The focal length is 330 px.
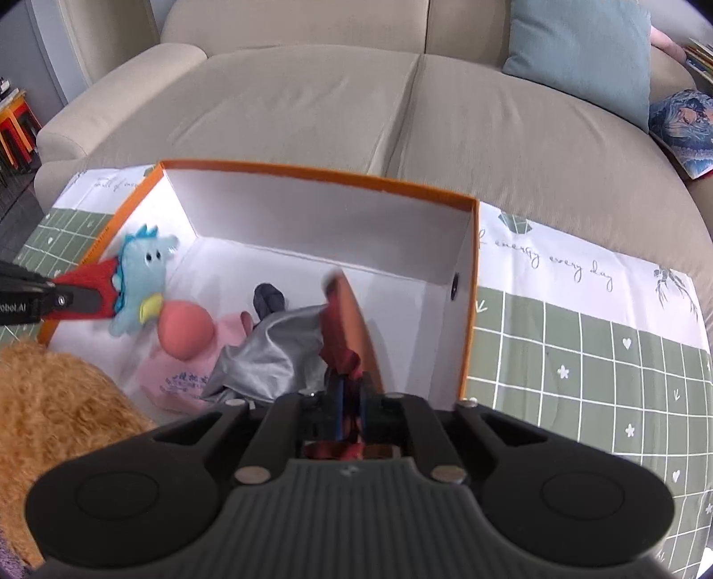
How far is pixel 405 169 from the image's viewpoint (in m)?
0.44

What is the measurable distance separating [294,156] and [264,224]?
0.19 metres

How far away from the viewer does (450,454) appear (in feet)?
0.20

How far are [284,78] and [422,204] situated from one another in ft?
1.89

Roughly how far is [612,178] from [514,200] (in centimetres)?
23.4

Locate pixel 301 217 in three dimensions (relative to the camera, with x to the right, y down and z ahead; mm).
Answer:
(-44, -73, 288)

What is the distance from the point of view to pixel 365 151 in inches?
18.09

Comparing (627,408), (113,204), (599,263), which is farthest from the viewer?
(113,204)

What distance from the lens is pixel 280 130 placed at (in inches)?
18.94

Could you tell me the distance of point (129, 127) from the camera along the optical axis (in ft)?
1.91

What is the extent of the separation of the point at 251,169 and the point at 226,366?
160 mm

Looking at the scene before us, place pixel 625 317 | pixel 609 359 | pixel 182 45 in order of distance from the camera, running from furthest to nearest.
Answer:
pixel 182 45 → pixel 625 317 → pixel 609 359

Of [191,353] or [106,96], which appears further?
[106,96]

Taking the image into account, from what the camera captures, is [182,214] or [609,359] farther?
[182,214]

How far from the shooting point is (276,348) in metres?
0.24

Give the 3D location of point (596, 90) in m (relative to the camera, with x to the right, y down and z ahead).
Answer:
(0.602, -0.516, 0.528)

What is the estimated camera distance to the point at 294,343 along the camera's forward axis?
0.25 metres

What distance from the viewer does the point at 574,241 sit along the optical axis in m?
0.35

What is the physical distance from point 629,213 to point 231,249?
0.58 metres

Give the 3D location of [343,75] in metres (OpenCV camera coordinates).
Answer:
(-0.017, -0.474, 0.589)

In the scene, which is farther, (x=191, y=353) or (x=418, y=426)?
(x=191, y=353)

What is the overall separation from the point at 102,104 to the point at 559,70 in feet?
3.88

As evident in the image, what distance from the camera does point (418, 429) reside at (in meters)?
0.07
